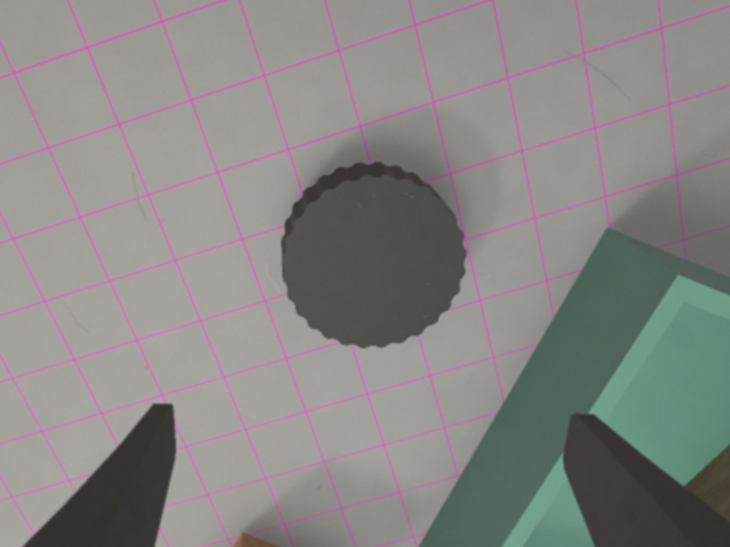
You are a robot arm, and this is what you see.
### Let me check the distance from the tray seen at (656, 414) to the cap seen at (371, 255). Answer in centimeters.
12.2 centimetres

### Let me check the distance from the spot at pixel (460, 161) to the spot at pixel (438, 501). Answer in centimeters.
12.5 centimetres

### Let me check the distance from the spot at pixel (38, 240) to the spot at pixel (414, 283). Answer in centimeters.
11.3 centimetres

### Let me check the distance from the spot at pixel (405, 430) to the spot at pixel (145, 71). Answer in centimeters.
14.4 centimetres

